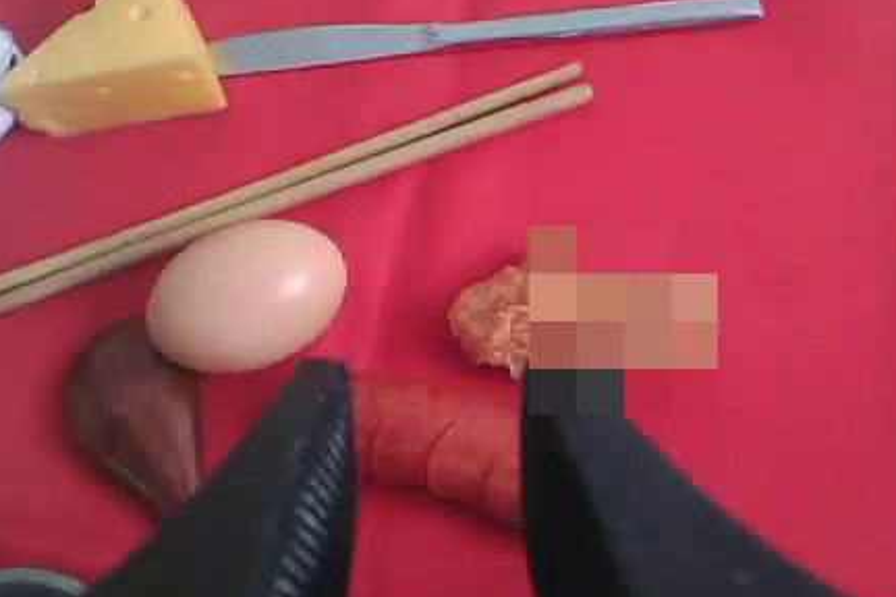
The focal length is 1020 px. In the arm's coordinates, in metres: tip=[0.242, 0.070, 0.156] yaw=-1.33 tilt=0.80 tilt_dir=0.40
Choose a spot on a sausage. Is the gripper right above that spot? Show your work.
Sausage: at (457, 440)
Going straight down, the gripper lands at: (517, 539)
Offset right in the image ≈ -0.014 m
Offset up in the image ≈ 0.023 m
Image right, in the arm's axes = (cos(yaw), sin(yaw)) = (cos(-1.33), sin(-1.33)) = (0.238, -0.971)
Image up, in the arm's axes = (-sin(yaw), cos(yaw)) = (0.971, 0.238)
Move = offset right · image right + offset up · image up = -0.014 · (0.238, -0.971) + 0.023 · (0.971, 0.238) = (0.019, 0.019) m
Goal = tip + move = (0.242, 0.070) + (0.019, 0.019) = (0.261, 0.089) m
Distance to move = √(0.019² + 0.019²) = 0.027 m
Lined up (within 0.02 m)? 0.027 ≥ 0.02, so no
